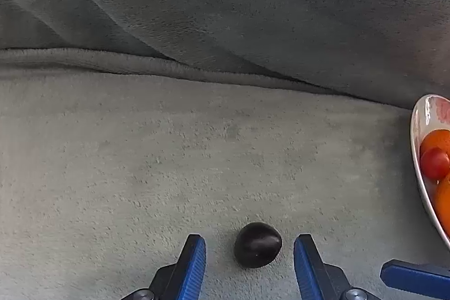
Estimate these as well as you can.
If you measured from the camera, would the plate at (435, 112) or the dark fruit at (256, 242) be closer?
Of the two, the plate at (435, 112) and the dark fruit at (256, 242), the one nearest the camera is the dark fruit.
Teleop here, how wide is the dark fruit at (256, 242) so I can set the jaws in centimeters?
Measured across, the dark fruit at (256, 242) comes to 2.2 centimetres.
